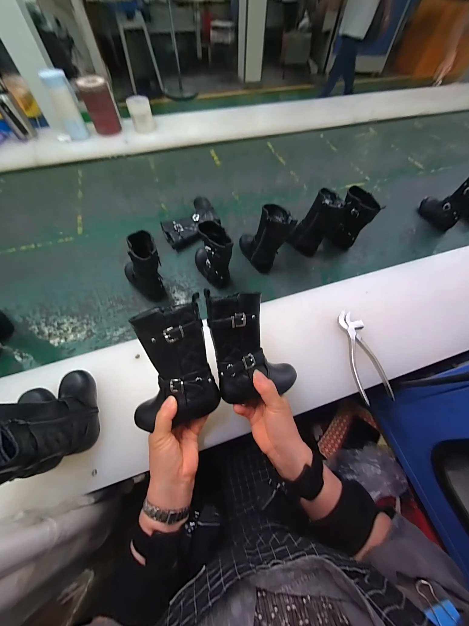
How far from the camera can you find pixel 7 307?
0.571 m

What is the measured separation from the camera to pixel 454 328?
1.660 feet

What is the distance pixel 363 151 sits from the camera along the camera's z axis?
42.14 inches

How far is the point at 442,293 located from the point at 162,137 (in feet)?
3.830

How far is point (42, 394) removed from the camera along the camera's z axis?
15.60 inches

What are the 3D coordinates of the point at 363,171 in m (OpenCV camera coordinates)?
(0.533, -0.585, 0.931)

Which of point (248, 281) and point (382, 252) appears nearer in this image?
point (248, 281)

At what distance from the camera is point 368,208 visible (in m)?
0.550

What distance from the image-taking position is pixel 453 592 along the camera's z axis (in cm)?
21.7

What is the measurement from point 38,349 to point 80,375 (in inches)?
8.04

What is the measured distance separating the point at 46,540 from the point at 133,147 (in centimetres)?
118.2

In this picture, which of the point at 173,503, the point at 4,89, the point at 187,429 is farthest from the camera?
the point at 4,89

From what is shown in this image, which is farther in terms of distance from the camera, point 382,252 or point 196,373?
point 382,252

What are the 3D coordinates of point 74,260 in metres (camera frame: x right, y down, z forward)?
(-0.465, -0.151, 0.654)

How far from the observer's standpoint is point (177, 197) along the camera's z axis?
805mm

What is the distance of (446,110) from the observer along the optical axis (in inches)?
51.13

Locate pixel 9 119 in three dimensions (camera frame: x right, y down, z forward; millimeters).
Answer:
(-838, -719, 837)

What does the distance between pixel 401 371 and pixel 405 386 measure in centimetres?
4.7

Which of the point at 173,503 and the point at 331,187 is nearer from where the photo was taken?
the point at 173,503

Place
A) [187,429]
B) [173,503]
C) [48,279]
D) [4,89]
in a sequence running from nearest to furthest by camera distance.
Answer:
[173,503] < [187,429] < [48,279] < [4,89]

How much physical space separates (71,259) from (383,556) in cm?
87.6

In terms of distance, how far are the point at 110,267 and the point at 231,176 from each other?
22.27 inches

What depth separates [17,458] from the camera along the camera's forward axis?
9.28 inches
